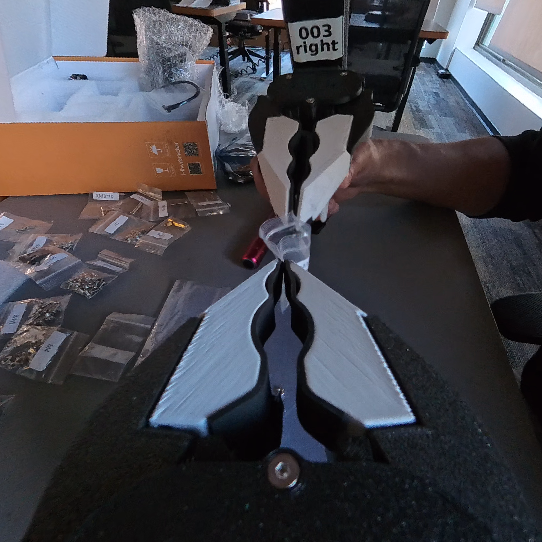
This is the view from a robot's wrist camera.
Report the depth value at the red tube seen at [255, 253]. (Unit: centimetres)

29.9 centimetres.

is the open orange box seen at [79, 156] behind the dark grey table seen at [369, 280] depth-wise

Yes.

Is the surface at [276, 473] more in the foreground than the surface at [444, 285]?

Yes.

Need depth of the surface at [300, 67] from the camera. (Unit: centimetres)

23.9 centimetres.

